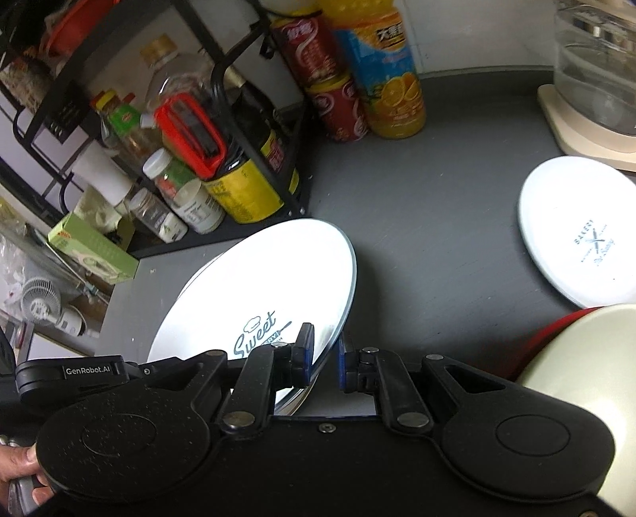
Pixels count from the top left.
which one is more distant pixel column 344, row 401 or pixel column 140, row 335

Pixel column 140, row 335

How much extra depth does pixel column 480, row 59 have over pixel column 213, row 95? Give it in mm. No need to be exact. Say it as you would aloud.

One hundred millimetres

How far back from the lens is pixel column 211, row 322? Give it in mm. No need to be exact. Say it as you would aloud.

Two hundred twenty-four millimetres

Estimate the camera's range to pixel column 79, row 249. Give it in mm. No need to be exact. Say it as you would aloud.

Three hundred fifty-seven millimetres

What's the distance from my viewpoint to pixel column 331, row 149? Give it in mm. No need to be exact. Say it as you would aloud.

Three hundred ninety-four millimetres

